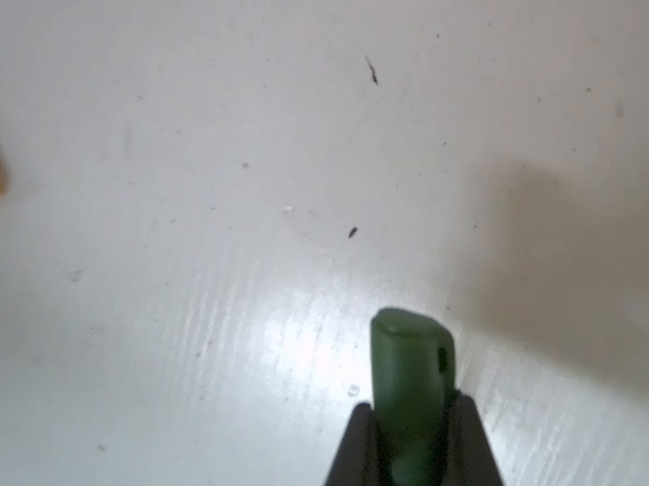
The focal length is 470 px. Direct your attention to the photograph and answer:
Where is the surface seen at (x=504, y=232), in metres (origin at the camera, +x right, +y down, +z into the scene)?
(0.045, -0.002, 0.110)

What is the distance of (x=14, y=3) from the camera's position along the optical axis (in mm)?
149

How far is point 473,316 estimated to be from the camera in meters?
0.119

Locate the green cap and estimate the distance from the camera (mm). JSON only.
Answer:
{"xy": [410, 356], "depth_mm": 88}

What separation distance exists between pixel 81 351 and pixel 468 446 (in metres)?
0.137

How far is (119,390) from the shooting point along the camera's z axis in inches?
6.65

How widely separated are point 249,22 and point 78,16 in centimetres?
5.5

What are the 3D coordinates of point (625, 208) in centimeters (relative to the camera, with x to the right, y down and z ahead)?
(6.9, -0.7, 9.8)

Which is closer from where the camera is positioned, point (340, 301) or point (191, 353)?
point (340, 301)

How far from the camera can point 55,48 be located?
0.484ft

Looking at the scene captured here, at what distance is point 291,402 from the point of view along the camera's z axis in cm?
14.6

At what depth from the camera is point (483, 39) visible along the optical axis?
10.0cm

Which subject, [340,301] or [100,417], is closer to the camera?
[340,301]

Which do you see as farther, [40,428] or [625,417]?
[40,428]

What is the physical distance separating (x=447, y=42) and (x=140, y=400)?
0.450ft

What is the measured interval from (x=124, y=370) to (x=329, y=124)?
100mm

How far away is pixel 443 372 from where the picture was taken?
0.303 feet

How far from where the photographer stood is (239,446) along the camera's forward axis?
0.513 feet
